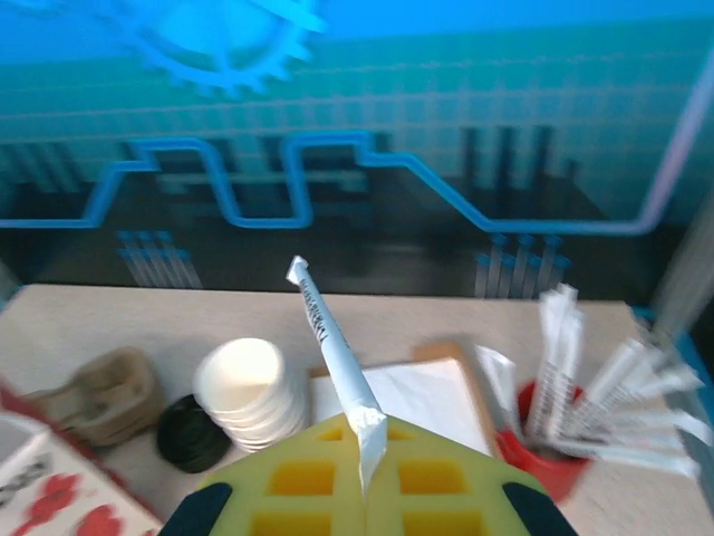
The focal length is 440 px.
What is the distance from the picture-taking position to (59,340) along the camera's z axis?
74.9 cm

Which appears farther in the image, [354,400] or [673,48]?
[673,48]

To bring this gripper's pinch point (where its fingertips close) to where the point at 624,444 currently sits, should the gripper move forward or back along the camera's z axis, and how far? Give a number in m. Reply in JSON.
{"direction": "forward", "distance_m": 0.296}

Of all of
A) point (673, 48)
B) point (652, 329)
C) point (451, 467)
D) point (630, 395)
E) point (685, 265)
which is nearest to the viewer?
point (451, 467)

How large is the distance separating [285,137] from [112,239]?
0.39 m

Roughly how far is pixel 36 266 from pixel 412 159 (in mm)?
755

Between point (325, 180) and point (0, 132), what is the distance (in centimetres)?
48.8

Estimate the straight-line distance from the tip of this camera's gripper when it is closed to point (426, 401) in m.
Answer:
0.50

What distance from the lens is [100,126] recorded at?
23.82 inches

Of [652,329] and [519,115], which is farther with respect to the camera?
[652,329]

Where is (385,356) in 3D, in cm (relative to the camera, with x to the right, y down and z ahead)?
(4.0, 12.6, 65.4)

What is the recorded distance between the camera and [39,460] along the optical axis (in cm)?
32.0

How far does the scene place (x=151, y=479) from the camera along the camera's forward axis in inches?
21.79

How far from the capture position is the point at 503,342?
0.65m

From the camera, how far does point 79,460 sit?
0.35m

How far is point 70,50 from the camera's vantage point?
538 mm

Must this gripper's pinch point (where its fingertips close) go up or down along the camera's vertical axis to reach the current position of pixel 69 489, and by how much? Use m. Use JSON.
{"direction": "down", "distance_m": 0.141}

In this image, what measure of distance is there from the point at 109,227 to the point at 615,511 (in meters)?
0.82

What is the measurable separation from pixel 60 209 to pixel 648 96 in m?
0.85

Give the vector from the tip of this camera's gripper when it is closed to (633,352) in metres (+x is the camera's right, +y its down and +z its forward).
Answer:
(0.251, 0.039, 0.305)

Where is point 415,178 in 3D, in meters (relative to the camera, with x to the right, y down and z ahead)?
(0.076, -0.127, 0.586)

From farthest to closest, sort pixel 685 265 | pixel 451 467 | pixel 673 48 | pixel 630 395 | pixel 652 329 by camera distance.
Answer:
pixel 652 329 → pixel 685 265 → pixel 673 48 → pixel 630 395 → pixel 451 467

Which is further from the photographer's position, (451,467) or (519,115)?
(519,115)

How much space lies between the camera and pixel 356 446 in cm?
7.4

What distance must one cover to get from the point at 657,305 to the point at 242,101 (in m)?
0.67

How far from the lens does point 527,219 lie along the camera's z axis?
0.60m

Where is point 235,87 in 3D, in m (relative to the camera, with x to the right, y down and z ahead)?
(-0.152, -0.229, 0.539)
